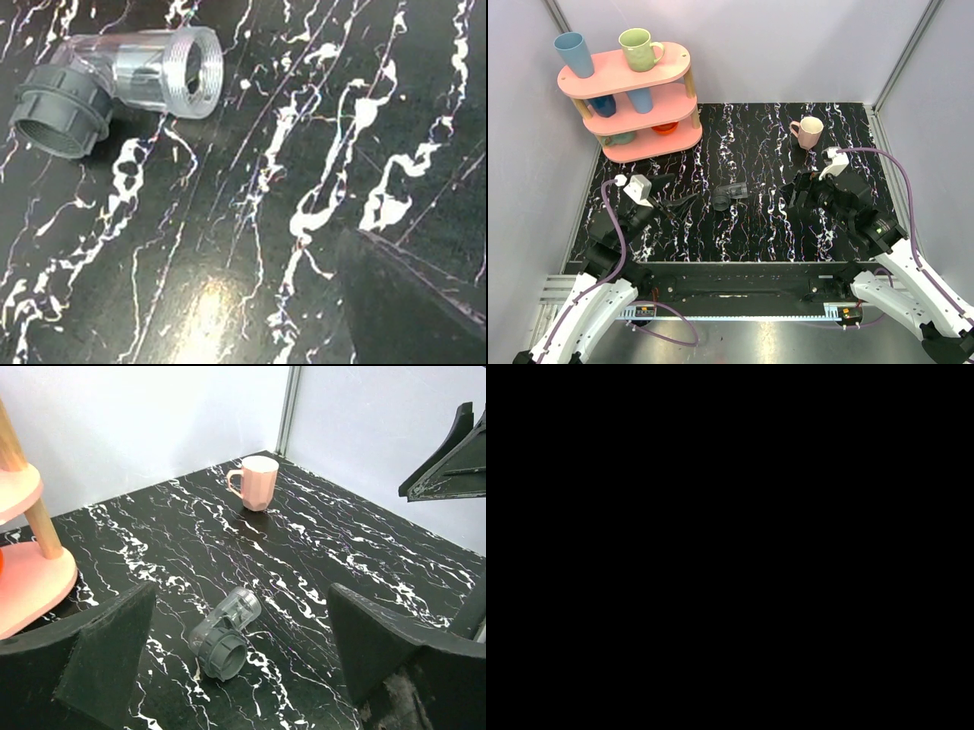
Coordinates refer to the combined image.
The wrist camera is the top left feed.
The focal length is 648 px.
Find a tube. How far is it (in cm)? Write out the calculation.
Pixel: (155, 69)
Edges: (9, 120), (221, 50)
Size in pixels = sqrt((221 - 9)^2 + (120 - 50)^2) = 223 px
Actual size ≈ 14.4 cm
Depth = focal length * actual size / size in pixels = 648 * 14.4 / 223 = 41.8 cm
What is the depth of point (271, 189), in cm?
39.6
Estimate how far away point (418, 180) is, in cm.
36.2
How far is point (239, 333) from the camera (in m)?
0.380
